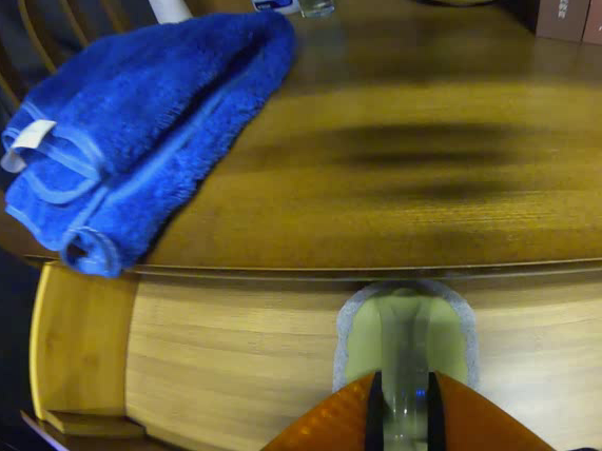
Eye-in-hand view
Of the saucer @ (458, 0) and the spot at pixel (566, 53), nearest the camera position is the spot at pixel (566, 53).
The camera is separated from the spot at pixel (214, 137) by 172 millimeters.
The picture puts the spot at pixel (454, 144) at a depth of 132 millimeters.
